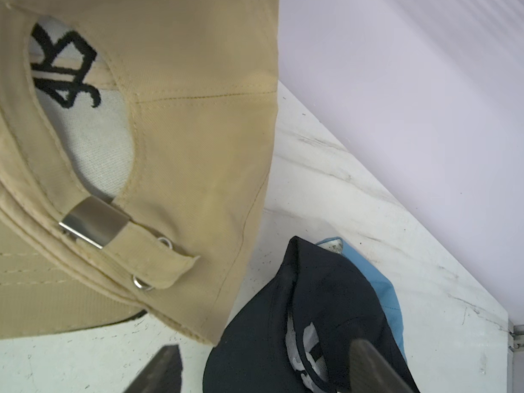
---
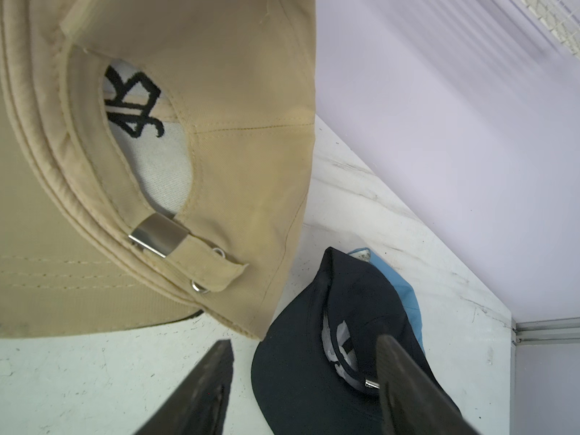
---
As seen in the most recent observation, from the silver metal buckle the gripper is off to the right.
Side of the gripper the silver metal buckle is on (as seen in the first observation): left
